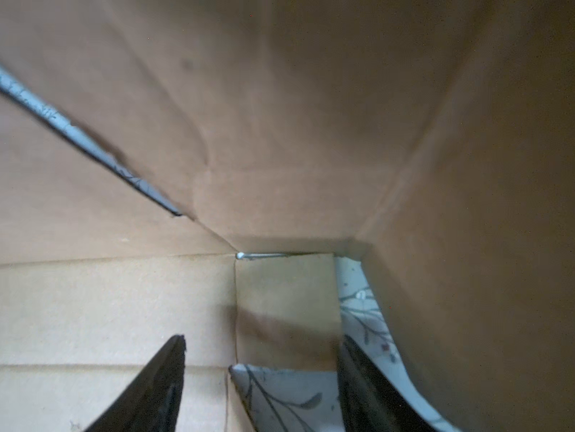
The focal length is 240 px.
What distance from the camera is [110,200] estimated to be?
0.218 ft

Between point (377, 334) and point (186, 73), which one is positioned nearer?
point (186, 73)

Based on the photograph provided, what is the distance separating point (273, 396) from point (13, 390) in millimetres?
144

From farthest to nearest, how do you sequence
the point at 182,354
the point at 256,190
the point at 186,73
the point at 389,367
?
the point at 389,367, the point at 182,354, the point at 256,190, the point at 186,73

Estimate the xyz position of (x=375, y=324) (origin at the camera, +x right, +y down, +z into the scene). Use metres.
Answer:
(0.037, 0.043, 0.109)

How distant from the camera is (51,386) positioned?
11.6 centimetres

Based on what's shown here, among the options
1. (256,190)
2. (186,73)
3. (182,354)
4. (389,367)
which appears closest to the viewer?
(186,73)

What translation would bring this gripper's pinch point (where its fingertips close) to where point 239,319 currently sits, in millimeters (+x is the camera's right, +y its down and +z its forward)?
(-11, -3, 18)

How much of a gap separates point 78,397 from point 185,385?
6.0 centimetres

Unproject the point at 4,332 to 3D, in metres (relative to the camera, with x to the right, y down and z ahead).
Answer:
(-0.161, 0.062, 0.121)

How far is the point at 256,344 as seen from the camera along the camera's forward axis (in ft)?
0.365

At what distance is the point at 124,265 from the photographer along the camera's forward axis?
11.9 centimetres

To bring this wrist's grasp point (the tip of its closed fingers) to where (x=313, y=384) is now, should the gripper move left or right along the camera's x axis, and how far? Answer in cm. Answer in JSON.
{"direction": "right", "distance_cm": 2.2}

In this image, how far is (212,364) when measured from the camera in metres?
0.112

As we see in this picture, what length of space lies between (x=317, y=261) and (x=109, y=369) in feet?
0.382

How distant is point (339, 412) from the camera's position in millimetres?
106

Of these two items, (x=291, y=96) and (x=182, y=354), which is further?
(x=182, y=354)

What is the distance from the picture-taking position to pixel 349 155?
2.12 inches

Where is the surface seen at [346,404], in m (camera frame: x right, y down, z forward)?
(0.020, 0.063, 0.091)

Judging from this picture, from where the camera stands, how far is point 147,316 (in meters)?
0.116

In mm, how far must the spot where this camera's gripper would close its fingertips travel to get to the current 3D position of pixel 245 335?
19

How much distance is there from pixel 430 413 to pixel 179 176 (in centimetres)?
12.4

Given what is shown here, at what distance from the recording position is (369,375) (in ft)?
0.252

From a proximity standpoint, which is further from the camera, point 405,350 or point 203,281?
point 203,281

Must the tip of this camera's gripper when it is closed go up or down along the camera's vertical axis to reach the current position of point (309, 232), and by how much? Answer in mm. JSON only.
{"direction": "up", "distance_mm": 43}

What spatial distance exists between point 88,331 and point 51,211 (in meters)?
0.080

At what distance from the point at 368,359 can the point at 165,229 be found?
8.2 cm
